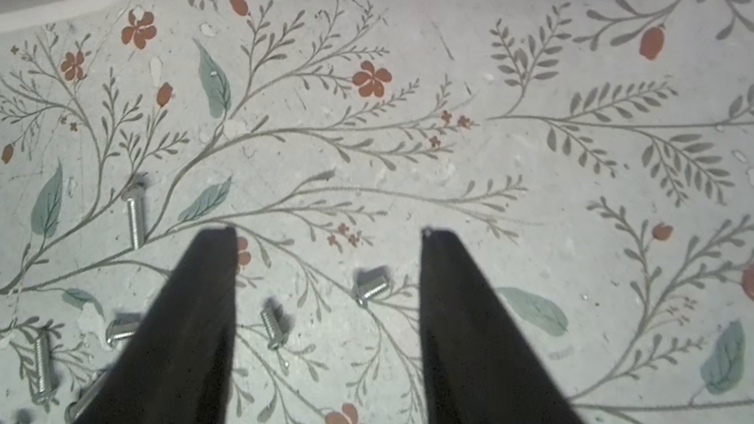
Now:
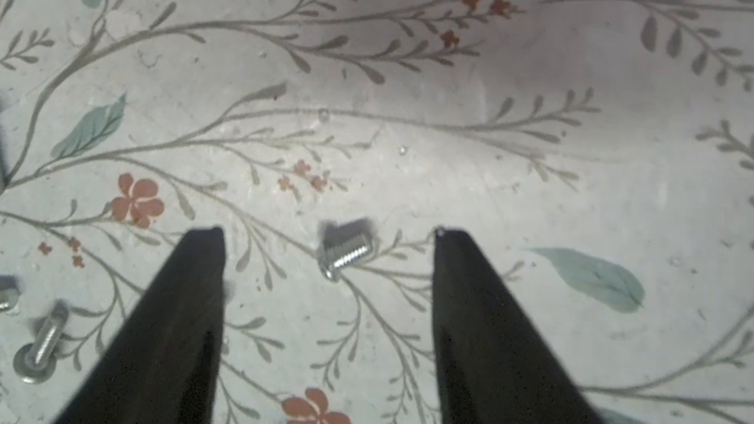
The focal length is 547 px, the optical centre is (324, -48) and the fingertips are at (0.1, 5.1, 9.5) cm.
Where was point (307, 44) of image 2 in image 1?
[348, 143]
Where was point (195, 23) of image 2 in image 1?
[279, 129]
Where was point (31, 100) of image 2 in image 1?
[169, 180]
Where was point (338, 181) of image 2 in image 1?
[367, 238]
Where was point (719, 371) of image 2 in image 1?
[623, 383]
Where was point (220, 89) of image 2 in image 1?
[292, 173]
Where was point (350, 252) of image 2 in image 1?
[373, 287]
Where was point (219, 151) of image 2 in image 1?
[290, 217]
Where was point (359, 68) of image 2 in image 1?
[380, 160]
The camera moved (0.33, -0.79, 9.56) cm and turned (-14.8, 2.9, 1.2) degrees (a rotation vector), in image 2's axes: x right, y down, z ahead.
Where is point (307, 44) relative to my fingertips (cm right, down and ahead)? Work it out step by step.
Same point in image 1: (348, 143)
Lens distortion: small, but non-square pixels can throw off triangulation
Estimated depth ≈ 13.3 cm
Right of the camera = (x - centre x) · depth / focal length = (307 - 324) · 13.3 / 547 = -0.4 cm
Down from the camera = (y - centre y) · depth / focal length = (44 - (-48)) · 13.3 / 547 = 2.2 cm
Offset = (right, down, depth) - fingertips = (-0.4, 2.2, 13.3) - (0.1, 5.1, 9.5) = (-0.5, -2.9, 3.8) cm
Between the fingers? no
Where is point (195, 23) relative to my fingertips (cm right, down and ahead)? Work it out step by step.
Same point in image 1: (279, 129)
Lens distortion: small
With the camera's turn undone = (279, 129) rotated by (14.8, -2.9, -1.2) degrees = (256, -16)
Shift in x = 256 - 195 = 61 px
Pixels from centre = 256 - 324 = -68 px
Depth = (focal length · move right - pixels from centre · move ahead) / shift = (547 · 0.33 - (-68) · 9.56) / 61 = (180.51 - (-650.08)) / 61 = 830.59 / 61 = 13.6 cm
Right of the camera ≈ -3.2 cm
Down from the camera ≈ 1.6 cm
Offset = (right, down, depth) - fingertips = (-3.2, 1.6, 13.6) - (0.1, 5.1, 9.5) = (-3.3, -3.5, 4.1) cm
Between the fingers? no
